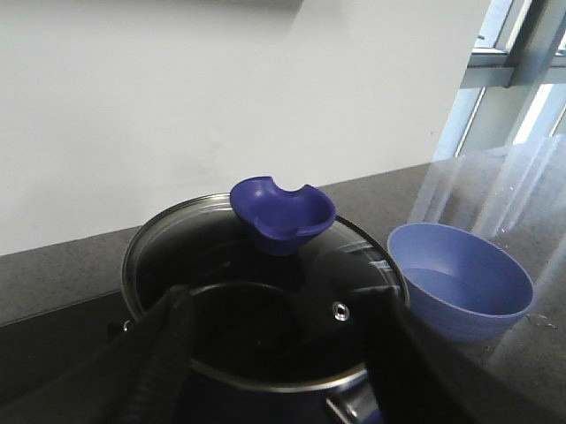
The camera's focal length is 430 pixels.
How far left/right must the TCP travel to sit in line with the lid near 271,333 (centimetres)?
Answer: 0.4 centimetres to the left
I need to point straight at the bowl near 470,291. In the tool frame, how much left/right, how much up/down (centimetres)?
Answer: 21.7 centimetres to the right, then 20.4 centimetres down
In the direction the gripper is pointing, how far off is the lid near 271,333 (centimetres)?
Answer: 8.4 centimetres
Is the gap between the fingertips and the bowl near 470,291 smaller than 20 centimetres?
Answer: no
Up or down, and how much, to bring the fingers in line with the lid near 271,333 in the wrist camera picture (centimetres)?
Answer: 7.1 centimetres down
